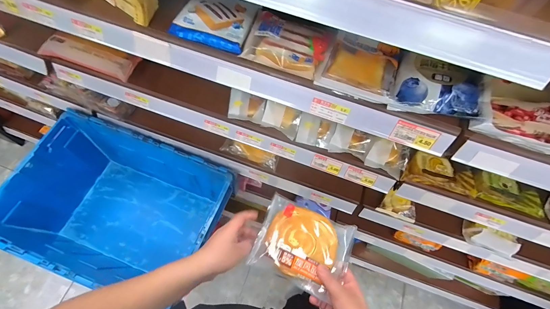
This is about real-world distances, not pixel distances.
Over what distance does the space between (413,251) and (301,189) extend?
57.4cm

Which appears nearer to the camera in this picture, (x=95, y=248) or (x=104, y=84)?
(x=104, y=84)

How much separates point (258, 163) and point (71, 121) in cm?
65.7

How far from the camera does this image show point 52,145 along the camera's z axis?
0.853m

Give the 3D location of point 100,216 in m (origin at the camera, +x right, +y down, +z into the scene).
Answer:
(-0.697, 0.247, 1.045)

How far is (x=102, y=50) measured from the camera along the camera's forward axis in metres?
0.638

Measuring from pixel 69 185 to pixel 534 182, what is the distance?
1.306 metres

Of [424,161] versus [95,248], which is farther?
[95,248]

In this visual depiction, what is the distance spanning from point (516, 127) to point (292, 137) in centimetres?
38.6

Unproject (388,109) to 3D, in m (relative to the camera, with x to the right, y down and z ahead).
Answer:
(0.184, -0.073, 0.437)

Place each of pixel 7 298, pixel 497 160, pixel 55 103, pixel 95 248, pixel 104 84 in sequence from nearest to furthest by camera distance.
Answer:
pixel 497 160 → pixel 104 84 → pixel 55 103 → pixel 95 248 → pixel 7 298

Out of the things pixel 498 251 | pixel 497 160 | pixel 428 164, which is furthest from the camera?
pixel 498 251

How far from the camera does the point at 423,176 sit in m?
0.592

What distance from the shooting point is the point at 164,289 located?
1.405 ft

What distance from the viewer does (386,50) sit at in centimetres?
46.7

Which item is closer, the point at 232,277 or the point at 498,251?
the point at 498,251

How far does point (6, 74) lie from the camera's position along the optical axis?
939 mm

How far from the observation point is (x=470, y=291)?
4.431ft

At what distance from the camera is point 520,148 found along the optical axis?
1.376 feet

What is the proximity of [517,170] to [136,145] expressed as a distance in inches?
37.63

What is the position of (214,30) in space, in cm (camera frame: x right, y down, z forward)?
(-10.2, -20.7, 44.6)

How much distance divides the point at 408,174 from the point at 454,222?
0.353 m

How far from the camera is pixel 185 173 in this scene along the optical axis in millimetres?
923
